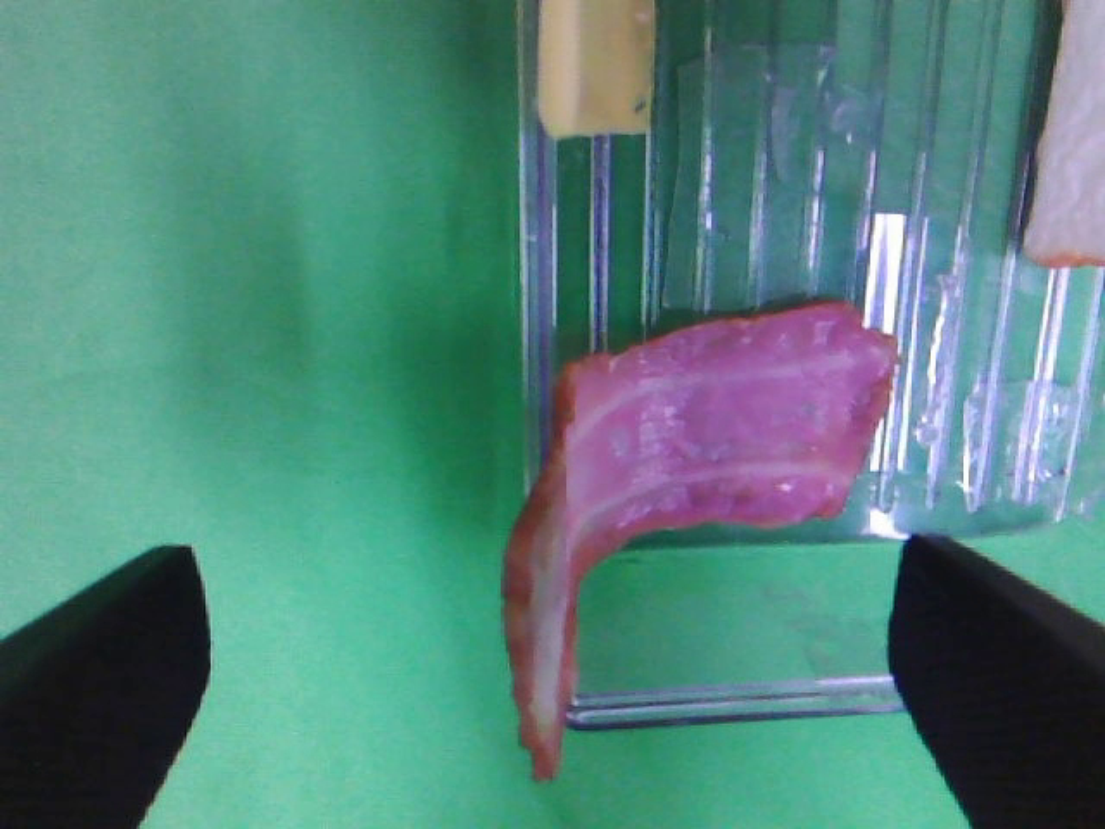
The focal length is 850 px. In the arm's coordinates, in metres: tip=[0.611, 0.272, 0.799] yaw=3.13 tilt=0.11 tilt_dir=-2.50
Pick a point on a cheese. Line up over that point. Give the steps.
Cheese: at (1064, 237)
Where the gripper would land: (549, 600)
Error right in the picture ≈ 0.102 m
Error up in the picture ≈ 0.045 m
Picture right, in the arm's axes = (cos(yaw), sin(yaw)) = (cos(3.13), sin(3.13)) = (-1.000, 0.012)
Picture up, in the arm's axes = (-sin(yaw), cos(yaw)) = (-0.012, -1.000)
Move = error right * picture right + error up * picture up = 0.102 * (-1.000, 0.012) + 0.045 * (-0.012, -1.000) = (-0.103, -0.044) m
Target = tip + move = (0.611, 0.272) + (-0.103, -0.044) = (0.508, 0.228) m
Length of the move = sqrt((-0.103)^2 + (-0.044)^2) = 0.112 m
Already lined up (within 0.02 m)? 0.112 >= 0.02, so no
